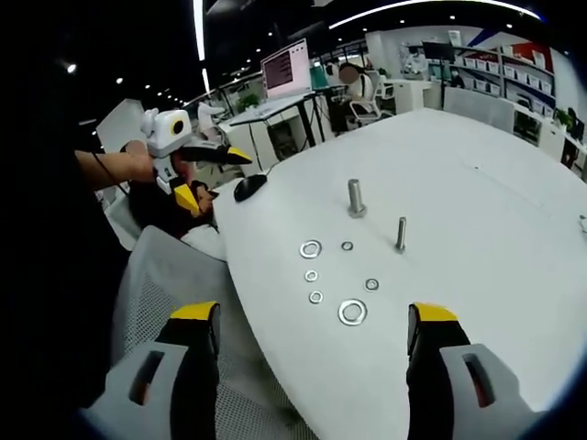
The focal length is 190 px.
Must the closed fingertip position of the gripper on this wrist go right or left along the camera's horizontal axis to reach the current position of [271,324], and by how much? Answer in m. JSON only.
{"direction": "left", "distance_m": 0.042}

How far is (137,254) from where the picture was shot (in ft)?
0.63

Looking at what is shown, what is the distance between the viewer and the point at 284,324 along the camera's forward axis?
0.23 meters

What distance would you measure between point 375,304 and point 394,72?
4.22 m

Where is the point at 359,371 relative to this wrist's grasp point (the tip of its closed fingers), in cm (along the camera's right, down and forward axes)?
(6.1, 9.7, 3.1)

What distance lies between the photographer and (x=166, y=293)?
197 millimetres

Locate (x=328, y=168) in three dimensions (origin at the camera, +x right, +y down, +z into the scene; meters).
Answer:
(0.076, -0.145, 0.492)

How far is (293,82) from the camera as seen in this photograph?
2.142 feet

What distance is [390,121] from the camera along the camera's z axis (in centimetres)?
69.0

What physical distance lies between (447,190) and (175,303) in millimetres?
505

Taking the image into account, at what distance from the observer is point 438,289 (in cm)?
19.2

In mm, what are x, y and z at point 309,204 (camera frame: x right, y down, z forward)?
(20, -38, 395)

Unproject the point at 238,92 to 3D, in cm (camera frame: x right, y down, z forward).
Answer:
(-131.5, -285.0, 337.5)

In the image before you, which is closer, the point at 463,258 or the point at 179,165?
the point at 463,258

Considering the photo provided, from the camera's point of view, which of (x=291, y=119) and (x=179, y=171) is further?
(x=291, y=119)

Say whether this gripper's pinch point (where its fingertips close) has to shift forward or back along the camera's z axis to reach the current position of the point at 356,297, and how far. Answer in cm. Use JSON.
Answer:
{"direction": "forward", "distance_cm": 10.1}

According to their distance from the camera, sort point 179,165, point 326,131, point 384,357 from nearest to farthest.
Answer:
point 384,357
point 179,165
point 326,131

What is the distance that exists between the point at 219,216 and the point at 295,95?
577 millimetres

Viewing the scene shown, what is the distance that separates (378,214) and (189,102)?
4977mm

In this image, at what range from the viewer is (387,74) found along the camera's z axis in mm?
2670

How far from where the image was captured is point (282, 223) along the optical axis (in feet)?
1.24

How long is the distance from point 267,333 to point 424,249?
9.73 inches

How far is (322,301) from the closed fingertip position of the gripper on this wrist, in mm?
120

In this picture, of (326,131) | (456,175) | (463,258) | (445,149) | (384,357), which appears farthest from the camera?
(326,131)

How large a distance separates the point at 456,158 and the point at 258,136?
167.6 cm

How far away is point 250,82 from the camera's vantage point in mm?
3312
